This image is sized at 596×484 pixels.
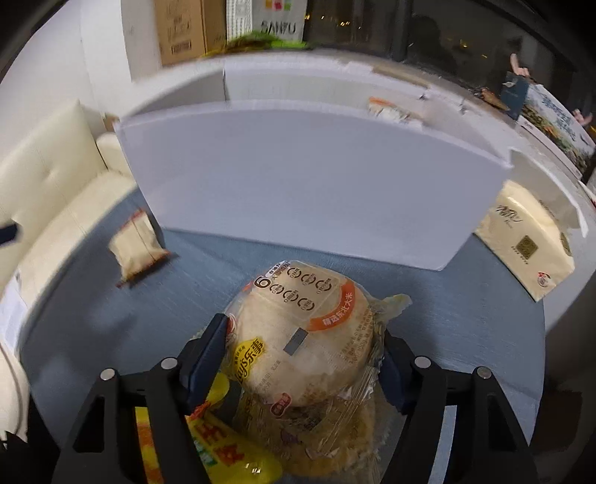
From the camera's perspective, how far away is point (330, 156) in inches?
4.56

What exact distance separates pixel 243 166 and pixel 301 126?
0.047 m

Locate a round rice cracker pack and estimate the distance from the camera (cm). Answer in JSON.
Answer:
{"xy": [298, 316], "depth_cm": 9.4}

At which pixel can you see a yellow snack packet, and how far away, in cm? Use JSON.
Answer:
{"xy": [223, 447], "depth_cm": 8.1}

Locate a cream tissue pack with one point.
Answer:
(525,242)

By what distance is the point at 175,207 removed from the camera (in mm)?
174

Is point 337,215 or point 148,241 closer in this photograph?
point 337,215

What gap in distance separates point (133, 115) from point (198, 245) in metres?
0.133

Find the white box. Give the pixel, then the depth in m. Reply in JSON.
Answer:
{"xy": [298, 185], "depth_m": 0.138}

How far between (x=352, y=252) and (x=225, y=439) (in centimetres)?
15.9

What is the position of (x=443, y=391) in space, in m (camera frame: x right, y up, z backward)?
(0.050, -0.045, -0.055)

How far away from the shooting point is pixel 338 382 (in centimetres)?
8.3

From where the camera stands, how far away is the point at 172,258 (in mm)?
183

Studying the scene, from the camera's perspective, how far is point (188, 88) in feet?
0.591

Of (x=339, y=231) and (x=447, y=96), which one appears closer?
(x=339, y=231)

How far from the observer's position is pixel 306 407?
8.1 centimetres

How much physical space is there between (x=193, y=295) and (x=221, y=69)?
0.290 metres

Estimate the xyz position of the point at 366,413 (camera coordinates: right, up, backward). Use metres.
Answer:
(0.038, -0.081, -0.095)

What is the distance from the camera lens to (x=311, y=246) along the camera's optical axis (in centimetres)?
18.5

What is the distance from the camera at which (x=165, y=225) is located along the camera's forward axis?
0.200m

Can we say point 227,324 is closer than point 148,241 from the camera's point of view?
Yes
